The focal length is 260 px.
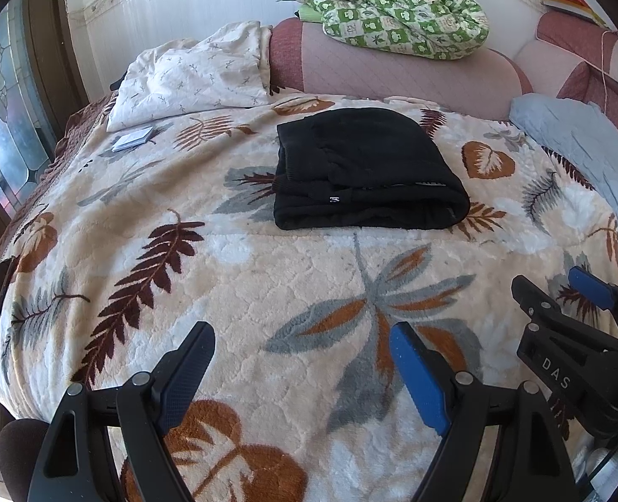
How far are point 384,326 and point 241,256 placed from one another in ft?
0.411

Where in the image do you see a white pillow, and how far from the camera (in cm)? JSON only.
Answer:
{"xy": [190, 81], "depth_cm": 42.0}

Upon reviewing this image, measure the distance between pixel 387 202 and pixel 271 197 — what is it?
0.118m

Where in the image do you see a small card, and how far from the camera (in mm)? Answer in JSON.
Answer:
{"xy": [133, 139], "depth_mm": 390}

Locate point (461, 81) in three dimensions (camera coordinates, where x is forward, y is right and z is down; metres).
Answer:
(0.461, 0.385, -0.425)

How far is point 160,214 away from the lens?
0.246 meters

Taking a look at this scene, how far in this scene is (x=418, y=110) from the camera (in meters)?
0.468

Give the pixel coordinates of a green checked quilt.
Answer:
[396, 9]

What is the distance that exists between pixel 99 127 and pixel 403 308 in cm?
70.5

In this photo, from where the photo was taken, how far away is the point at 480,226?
0.231 meters

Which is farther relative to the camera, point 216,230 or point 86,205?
point 86,205

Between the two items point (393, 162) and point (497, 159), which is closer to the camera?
point (393, 162)

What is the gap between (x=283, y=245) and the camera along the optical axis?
217 millimetres

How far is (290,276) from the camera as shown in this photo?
0.196 metres

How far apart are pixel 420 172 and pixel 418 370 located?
0.573 ft

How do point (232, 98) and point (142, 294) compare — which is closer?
point (142, 294)

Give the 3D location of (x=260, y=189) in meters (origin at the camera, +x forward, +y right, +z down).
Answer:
(0.274, -0.053, -0.068)

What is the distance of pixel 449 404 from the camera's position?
61 mm

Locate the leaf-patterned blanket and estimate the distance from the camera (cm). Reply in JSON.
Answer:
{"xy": [262, 287], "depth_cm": 19.0}

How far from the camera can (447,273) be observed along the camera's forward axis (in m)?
0.195

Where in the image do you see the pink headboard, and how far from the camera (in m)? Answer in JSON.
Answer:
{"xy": [387, 72], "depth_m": 0.484}

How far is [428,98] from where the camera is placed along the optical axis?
51.0 cm
